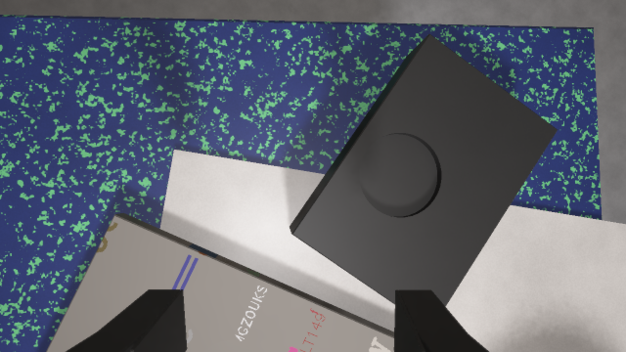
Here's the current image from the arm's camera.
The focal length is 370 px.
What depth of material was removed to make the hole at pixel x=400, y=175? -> About 0.4 cm.
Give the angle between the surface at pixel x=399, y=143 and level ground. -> About 0 degrees.
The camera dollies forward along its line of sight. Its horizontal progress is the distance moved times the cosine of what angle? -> About 84 degrees.
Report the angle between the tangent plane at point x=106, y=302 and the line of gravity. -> About 90 degrees.
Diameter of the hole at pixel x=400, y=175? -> About 3.5 cm.
